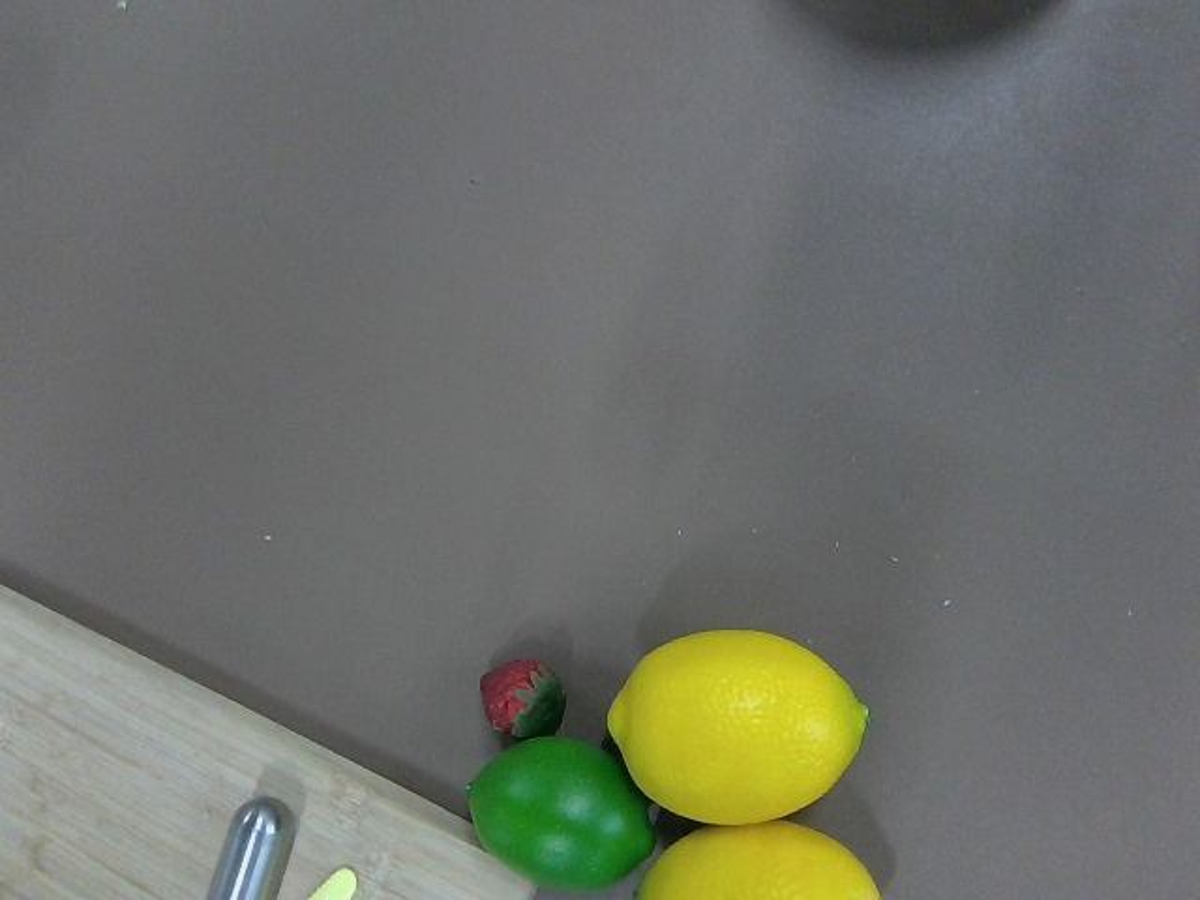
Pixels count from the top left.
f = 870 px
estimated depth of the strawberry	0.340 metres
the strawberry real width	0.033 metres
